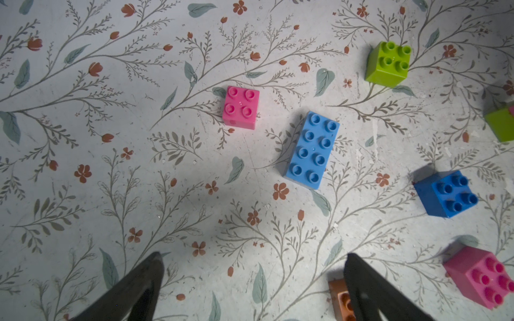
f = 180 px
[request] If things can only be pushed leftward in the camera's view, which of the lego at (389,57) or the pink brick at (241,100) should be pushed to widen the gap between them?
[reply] The pink brick
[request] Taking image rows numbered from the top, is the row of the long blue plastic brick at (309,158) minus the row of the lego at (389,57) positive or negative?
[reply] Positive
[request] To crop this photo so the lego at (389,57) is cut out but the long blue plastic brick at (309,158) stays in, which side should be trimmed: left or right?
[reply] Right
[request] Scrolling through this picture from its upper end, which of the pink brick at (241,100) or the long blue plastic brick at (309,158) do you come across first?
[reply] The pink brick
